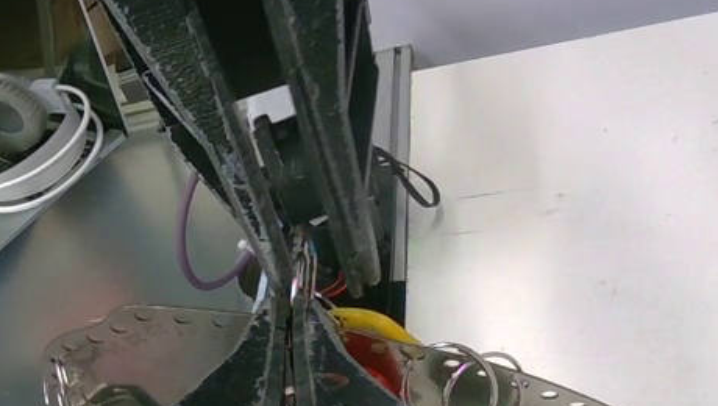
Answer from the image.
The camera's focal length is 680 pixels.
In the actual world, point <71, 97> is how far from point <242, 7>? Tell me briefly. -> Measured in 3D, the distance from point <71, 97> to point <242, 7> is 70.5 cm.
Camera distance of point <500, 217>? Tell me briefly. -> The distance between the lens and point <500, 217> is 55.7 cm.
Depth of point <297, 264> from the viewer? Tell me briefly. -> The z-distance from the camera to point <297, 264> is 15.7 cm.
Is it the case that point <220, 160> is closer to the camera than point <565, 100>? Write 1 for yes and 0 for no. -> 1
